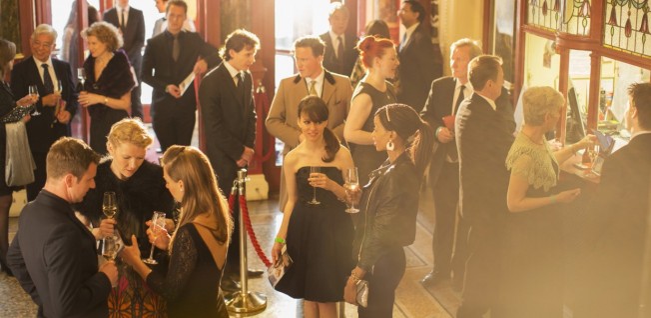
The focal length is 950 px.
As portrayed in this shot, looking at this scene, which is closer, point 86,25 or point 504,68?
point 504,68

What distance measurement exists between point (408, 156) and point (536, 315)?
62.1 inches

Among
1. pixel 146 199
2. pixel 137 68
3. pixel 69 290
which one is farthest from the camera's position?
pixel 137 68

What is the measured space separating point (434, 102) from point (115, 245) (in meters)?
3.40

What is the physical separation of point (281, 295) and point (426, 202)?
2.95 m

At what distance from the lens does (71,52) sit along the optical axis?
9.79 metres

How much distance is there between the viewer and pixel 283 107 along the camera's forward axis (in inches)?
279

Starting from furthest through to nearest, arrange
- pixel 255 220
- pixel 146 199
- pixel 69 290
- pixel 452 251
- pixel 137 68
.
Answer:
pixel 137 68
pixel 255 220
pixel 452 251
pixel 146 199
pixel 69 290

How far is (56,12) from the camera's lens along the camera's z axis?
31.9ft

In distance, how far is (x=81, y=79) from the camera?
941cm

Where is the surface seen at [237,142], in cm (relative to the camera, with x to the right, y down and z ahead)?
(-67, -13, 724)

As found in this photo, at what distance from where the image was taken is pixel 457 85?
23.0 feet

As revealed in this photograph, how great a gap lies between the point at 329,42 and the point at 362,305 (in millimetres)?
5117

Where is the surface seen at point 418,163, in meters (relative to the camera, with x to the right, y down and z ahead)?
(0.49, 0.02, 5.00)

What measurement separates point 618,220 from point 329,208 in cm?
164

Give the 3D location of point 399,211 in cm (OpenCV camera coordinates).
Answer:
(38, 27, 487)

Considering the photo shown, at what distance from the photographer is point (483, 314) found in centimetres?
646

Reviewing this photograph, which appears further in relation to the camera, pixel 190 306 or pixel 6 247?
pixel 6 247

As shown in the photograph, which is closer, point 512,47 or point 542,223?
point 542,223

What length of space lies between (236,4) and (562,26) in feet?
12.2

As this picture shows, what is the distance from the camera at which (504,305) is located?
6.15 meters

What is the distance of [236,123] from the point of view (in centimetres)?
727

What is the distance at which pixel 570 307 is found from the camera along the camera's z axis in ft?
21.4
